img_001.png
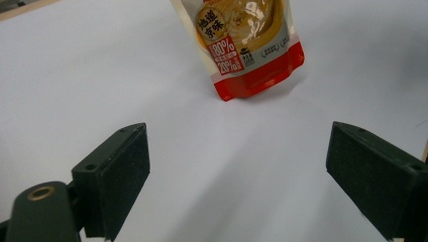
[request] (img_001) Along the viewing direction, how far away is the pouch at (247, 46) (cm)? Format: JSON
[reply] {"value_cm": 16.9}
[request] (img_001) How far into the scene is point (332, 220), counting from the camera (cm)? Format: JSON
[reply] {"value_cm": 14.1}
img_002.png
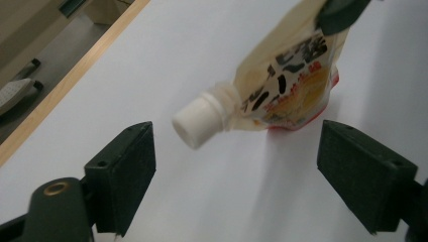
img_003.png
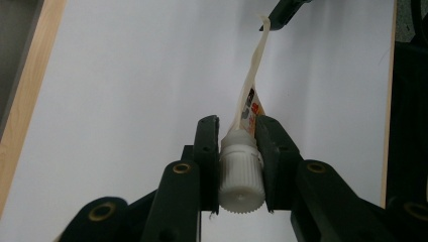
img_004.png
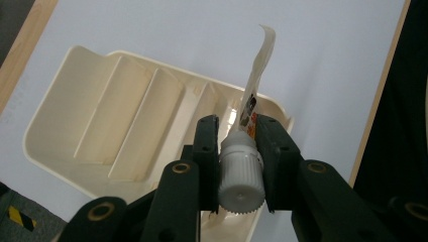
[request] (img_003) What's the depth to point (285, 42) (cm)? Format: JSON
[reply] {"value_cm": 26.5}
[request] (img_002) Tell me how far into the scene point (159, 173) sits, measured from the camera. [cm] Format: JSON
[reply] {"value_cm": 24.1}
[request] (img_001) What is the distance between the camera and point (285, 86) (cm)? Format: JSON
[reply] {"value_cm": 21.8}
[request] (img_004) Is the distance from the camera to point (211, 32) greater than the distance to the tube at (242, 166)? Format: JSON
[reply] {"value": true}
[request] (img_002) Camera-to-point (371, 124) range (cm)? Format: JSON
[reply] {"value_cm": 20.3}
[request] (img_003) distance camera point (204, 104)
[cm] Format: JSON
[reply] {"value_cm": 28.0}
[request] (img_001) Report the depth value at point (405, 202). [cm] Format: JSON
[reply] {"value_cm": 6.3}
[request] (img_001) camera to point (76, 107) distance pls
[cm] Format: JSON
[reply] {"value_cm": 20.5}
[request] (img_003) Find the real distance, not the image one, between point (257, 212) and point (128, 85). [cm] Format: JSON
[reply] {"value_cm": 24.2}
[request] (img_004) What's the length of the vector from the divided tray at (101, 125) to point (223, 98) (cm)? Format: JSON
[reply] {"value_cm": 14.4}
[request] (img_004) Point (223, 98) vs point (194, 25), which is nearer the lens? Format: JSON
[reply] {"value": "point (223, 98)"}
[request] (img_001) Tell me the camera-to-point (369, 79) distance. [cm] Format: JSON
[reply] {"value_cm": 22.1}
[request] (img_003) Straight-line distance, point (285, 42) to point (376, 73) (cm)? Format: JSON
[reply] {"value_cm": 10.2}
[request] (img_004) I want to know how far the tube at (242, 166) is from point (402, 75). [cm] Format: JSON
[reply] {"value_cm": 30.5}
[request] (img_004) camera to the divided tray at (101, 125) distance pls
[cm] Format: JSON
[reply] {"value_cm": 25.2}
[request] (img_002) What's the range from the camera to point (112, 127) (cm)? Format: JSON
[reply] {"value_cm": 29.7}
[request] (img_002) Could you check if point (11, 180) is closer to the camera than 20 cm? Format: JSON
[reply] {"value": false}
